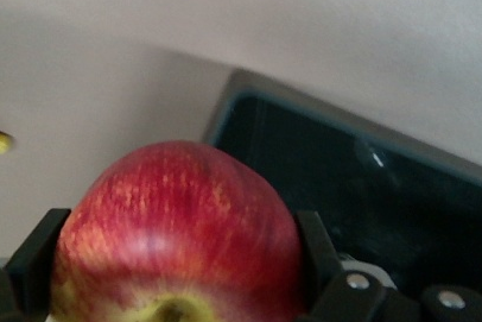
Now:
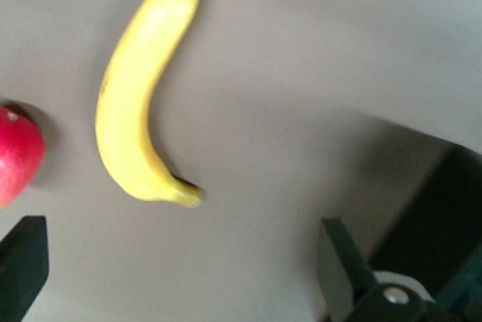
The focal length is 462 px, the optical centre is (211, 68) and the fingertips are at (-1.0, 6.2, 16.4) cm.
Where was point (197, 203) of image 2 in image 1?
[4, 149]
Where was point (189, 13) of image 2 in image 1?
out of view
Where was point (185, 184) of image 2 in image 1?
out of view
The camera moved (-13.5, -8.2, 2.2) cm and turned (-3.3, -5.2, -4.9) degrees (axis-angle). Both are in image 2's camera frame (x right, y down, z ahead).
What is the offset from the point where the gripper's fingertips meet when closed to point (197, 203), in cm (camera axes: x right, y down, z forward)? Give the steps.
Same point in image 1: (4, 149)
Lens distortion: small
With the camera's turn undone = (4, 149) rotated by (3.3, 5.2, 4.9) degrees = (49, 104)
Parallax in x = 49 − 197 = -148 px
Pixels from centre = 49 − 211 = -162 px
Depth = (focal length × move right − pixels from centre × move ahead) / parallax = (462 × (-13.5) − (-162) × 2.2) / (-148) = (-6237 − (-356.4)) / (-148) = -5880.6 / (-148) = 39.7 cm
Right of the camera = (x − centre x) × depth / focal length = (197 − 211) × 39.7 / 462 = -1.2 cm
Down from the camera = (y − centre y) × depth / focal length = (203 − 68) × 39.7 / 462 = 11.6 cm
Offset = (right, down, depth) − fingertips = (-1.2, 11.6, 39.7) − (-1.0, 6.2, 16.4) = (-0.2, 5.4, 23.3) cm
Would closing now pinch that exact spot? no
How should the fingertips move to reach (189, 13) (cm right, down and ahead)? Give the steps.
Same point in image 1: out of view, so can't triangulate
Depth ≈ 32.0 cm
Right of the camera = (x − centre x) × depth / focal length = (189 − 211) × 32.0 / 462 = -1.5 cm
Down from the camera = (y − centre y) × depth / focal length = (13 − 68) × 32.0 / 462 = -3.8 cm
Offset = (right, down, depth) − fingertips = (-1.5, -3.8, 32.0) − (-1.0, 6.2, 16.4) = (-0.5, -10.0, 15.6) cm
Would closing now pinch that exact spot? no
